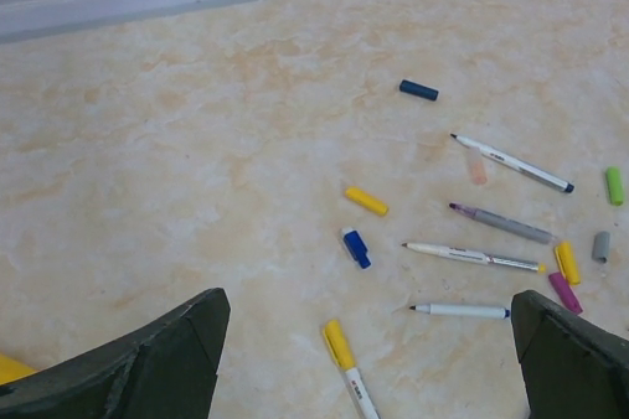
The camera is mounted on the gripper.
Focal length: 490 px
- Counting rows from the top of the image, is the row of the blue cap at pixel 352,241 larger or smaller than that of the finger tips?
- Smaller.
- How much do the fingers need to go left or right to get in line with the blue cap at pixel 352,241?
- 0.017 metres left.
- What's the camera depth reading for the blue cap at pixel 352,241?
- About 0.424 metres.
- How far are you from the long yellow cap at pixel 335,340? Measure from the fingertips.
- About 0.247 metres.
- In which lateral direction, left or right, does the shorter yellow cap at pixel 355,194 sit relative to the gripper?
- Left.
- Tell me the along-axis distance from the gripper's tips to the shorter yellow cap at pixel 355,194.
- About 0.241 metres.
